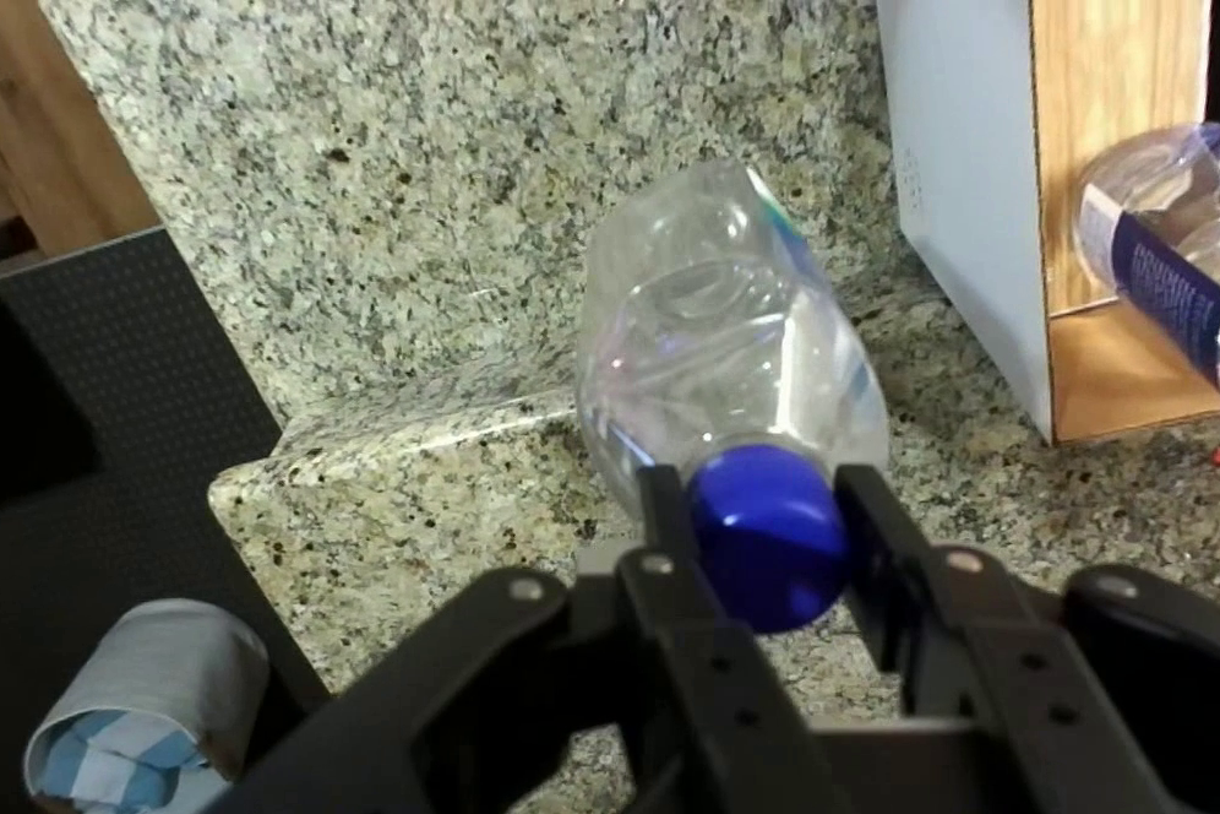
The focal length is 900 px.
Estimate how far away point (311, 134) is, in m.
0.553
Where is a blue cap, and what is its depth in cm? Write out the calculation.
Location: (769, 552)
Endpoints: (734, 448), (805, 625)
Size in the image = √((805 - 734)² + (625 - 448)²) = 191 px
Actual size ≈ 3.4 cm
Distance from the camera = focal length × actual size / size in the image = 900 × 3.4 / 191 = 16.0 cm
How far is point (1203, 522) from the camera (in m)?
0.554
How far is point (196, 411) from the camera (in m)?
1.649
